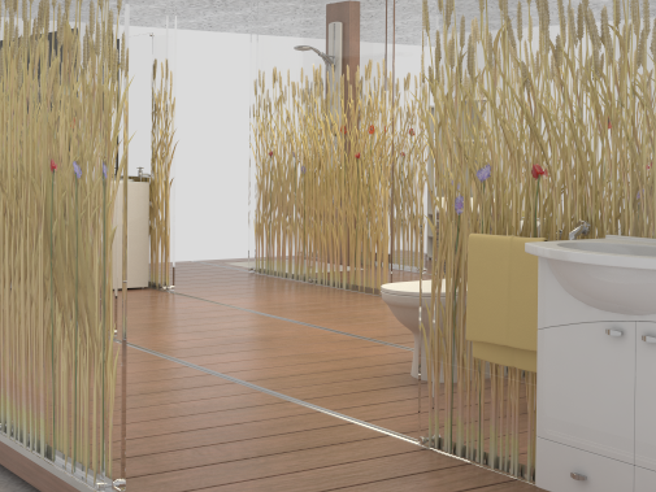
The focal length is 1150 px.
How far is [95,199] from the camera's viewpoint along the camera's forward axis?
3543mm

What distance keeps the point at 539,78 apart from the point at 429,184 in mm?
634

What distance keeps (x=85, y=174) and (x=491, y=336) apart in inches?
55.3

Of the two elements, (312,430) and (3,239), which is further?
(312,430)

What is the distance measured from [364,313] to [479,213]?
3661 mm

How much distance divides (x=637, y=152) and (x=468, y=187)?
28.2 inches

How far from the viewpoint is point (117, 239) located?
11.8ft

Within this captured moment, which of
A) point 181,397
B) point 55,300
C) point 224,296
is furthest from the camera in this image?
point 224,296

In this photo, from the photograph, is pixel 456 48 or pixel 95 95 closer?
pixel 95 95

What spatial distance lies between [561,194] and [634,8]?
62cm

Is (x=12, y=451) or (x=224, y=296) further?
(x=224, y=296)

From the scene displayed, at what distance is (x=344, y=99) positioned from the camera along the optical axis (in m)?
8.65

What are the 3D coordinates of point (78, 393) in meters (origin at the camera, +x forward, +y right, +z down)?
(3.69, -0.80, 0.47)

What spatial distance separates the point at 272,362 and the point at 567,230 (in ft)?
8.12

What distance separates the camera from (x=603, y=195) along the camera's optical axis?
11.6 ft

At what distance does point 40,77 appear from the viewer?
387cm

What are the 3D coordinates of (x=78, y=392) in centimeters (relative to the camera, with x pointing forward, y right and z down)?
(369, -80, 47)

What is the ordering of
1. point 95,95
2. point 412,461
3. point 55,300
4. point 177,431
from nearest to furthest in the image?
point 95,95 → point 55,300 → point 412,461 → point 177,431

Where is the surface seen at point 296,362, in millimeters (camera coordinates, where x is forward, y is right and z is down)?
(5848, -160, 583)

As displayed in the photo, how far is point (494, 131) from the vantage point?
154 inches

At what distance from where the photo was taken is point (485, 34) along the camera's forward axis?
391 cm

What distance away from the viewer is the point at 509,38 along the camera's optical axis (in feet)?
12.5

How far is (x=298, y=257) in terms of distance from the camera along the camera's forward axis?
30.3ft
